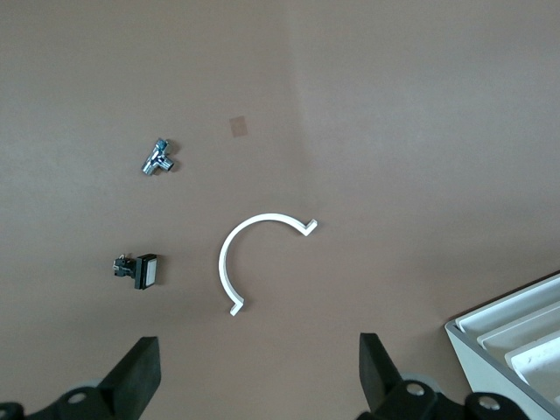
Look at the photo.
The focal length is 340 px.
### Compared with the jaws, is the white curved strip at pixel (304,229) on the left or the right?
Right

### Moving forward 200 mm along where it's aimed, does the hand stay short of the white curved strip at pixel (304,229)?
Yes

